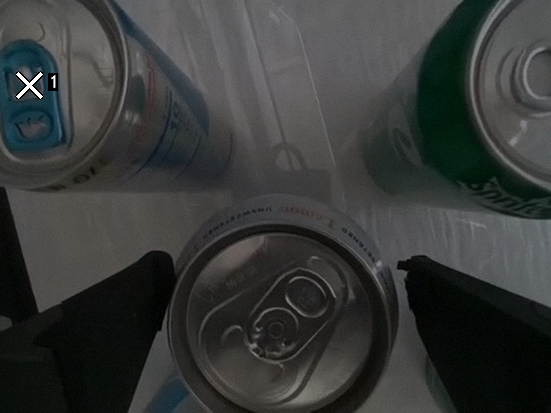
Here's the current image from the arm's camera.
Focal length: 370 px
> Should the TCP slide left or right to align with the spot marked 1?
Left
